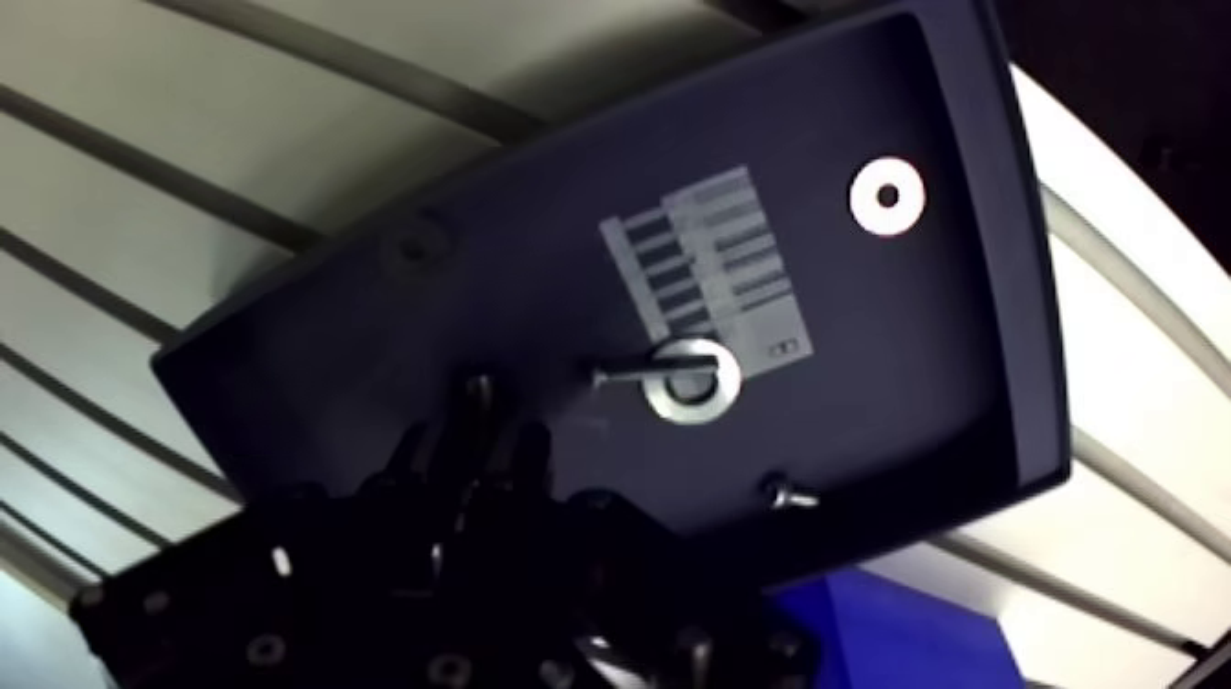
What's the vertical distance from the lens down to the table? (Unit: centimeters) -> It's 16.0 centimeters up.
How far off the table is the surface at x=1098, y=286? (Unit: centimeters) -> Its height is 0.0 centimeters.
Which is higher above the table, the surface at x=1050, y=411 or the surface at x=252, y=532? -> It's the surface at x=252, y=532.
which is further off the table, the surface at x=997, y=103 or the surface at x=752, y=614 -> The surface at x=752, y=614 is higher.
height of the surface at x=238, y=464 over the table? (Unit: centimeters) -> Its height is 2.5 centimeters.
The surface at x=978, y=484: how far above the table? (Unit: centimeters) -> It's 2.2 centimeters up.
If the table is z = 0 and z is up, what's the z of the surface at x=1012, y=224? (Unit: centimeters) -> Its height is 2.8 centimeters.
